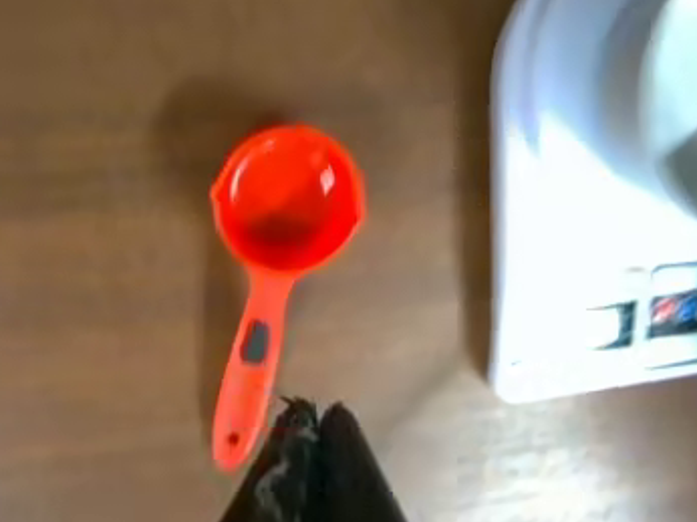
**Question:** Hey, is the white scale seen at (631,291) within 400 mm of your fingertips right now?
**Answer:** yes

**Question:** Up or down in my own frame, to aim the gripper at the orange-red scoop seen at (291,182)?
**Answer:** down

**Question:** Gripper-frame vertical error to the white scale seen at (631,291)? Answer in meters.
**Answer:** 0.102 m down

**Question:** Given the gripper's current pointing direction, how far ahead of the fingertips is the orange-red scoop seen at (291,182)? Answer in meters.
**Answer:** 0.186 m

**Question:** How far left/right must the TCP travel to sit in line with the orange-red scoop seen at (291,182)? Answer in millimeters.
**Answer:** 16 mm to the left

